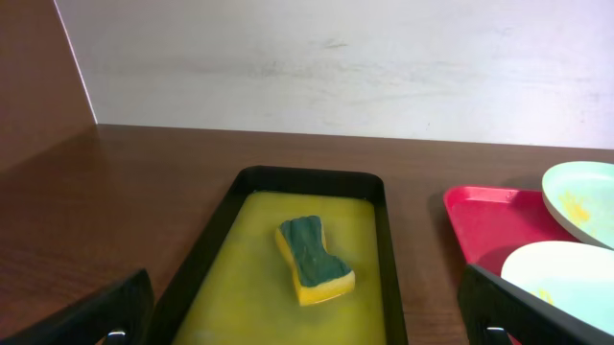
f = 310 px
the camera and point (551, 88) more than 0.26 meters apart? Format: JSON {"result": true}
I need to know which of point (122, 134) and point (304, 192) is farther from the camera. Format: JSON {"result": "point (122, 134)"}
In the actual world, the sponge at pixel (314, 259) is how far from point (551, 88) (m)? Format: JSON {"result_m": 0.53}
distance camera the sponge at pixel (314, 259)
Report lengths in m. Format: JSON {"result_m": 0.29}
What is the depth value of point (514, 206) (m)? Format: JSON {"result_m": 0.41}
